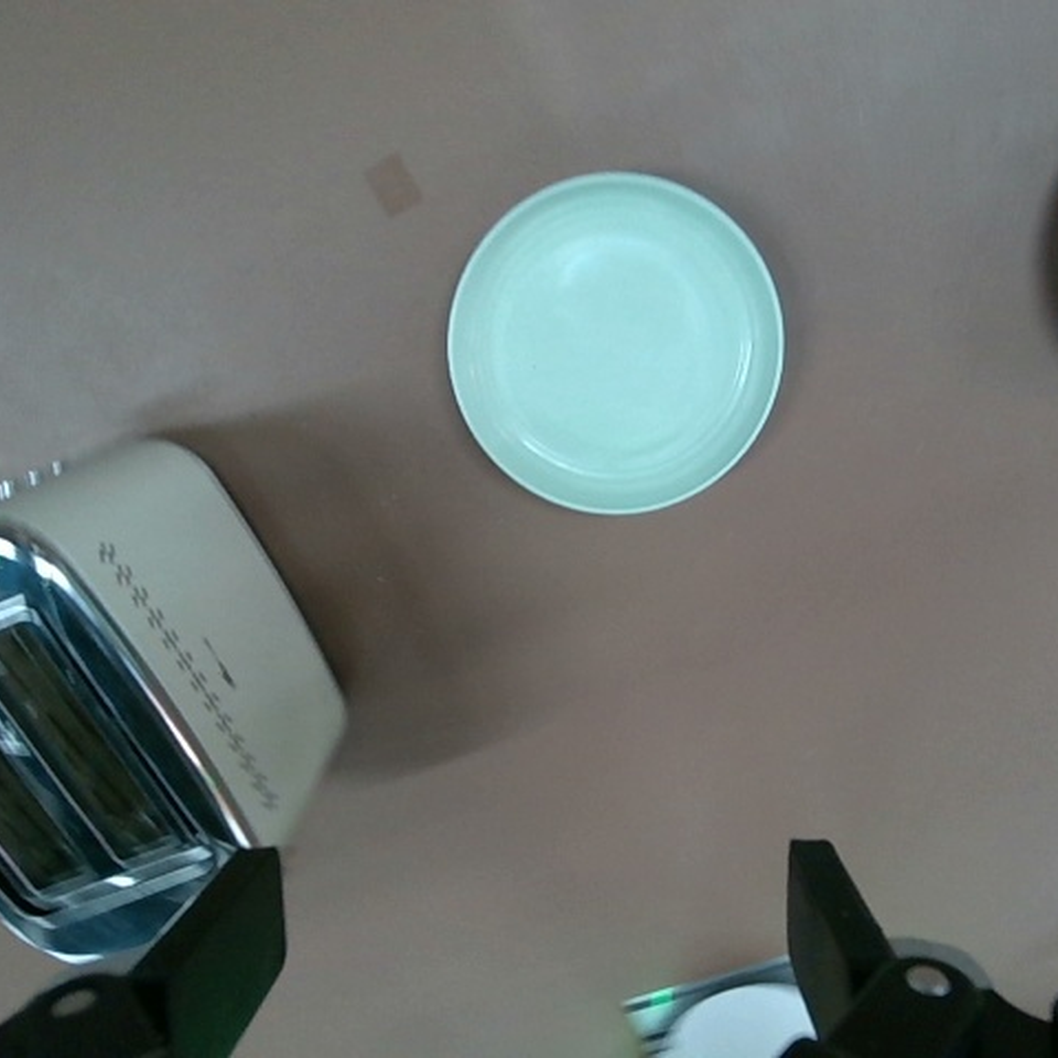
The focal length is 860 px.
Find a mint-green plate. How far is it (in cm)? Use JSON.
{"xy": [616, 342], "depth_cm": 52.1}
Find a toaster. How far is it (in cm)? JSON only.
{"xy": [115, 704], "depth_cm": 41.0}
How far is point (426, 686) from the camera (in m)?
0.61
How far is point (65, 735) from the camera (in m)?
0.42
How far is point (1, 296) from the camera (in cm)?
52.1
